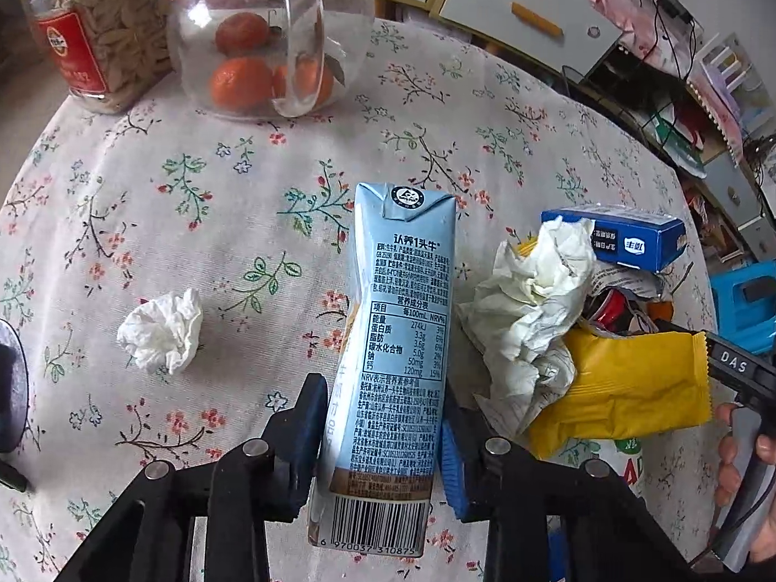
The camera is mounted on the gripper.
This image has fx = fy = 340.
Q1. Camera distance of the white tissue at [161, 334] (centimetres)? Return JSON.
A1. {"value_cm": 11.1}

Q2. The light blue milk carton at [368, 503] width (centimetres)? Return JSON.
A2. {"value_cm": 3.1}

Q3. I need to know which is nearer the camera, the yellow wrapper at [635, 386] or the light blue milk carton at [368, 503]. Return JSON.
A3. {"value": "light blue milk carton"}

